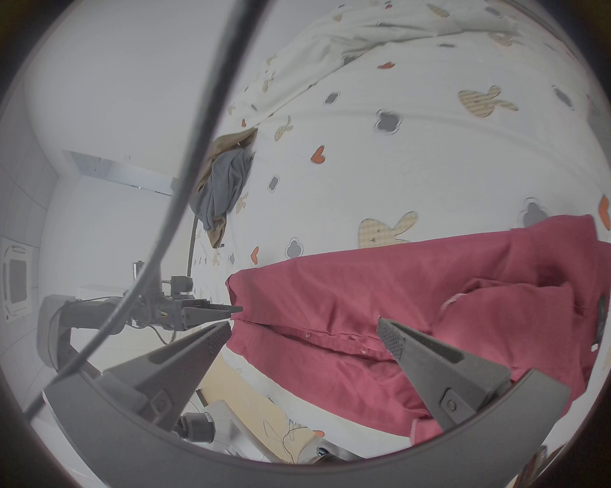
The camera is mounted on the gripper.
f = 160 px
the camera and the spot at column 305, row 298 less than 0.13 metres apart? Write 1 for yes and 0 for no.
0

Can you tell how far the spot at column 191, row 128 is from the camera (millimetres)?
1012 millimetres, roughly.

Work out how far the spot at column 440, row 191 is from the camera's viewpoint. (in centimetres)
Roughly 15.1 centimetres from the viewpoint.

